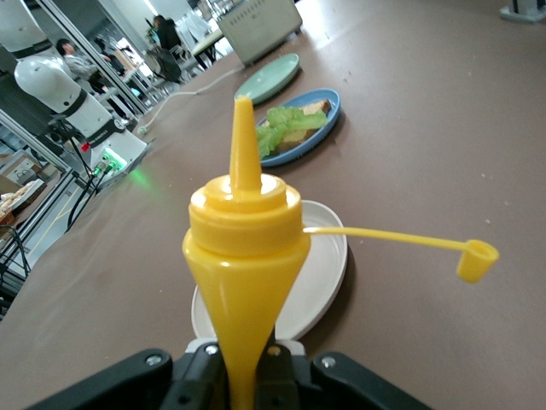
Q: depth of the spot at [391, 212]
[A] 56.3cm [B] 146.0cm [C] 90.6cm [D] 35.0cm
A: D
Q: depth of the spot at [264, 185]
[A] 10.5cm [B] 21.6cm
A: A
Q: depth of the spot at [496, 134]
[A] 18.7cm [B] 5.6cm [C] 10.3cm [D] 34.3cm
A: D
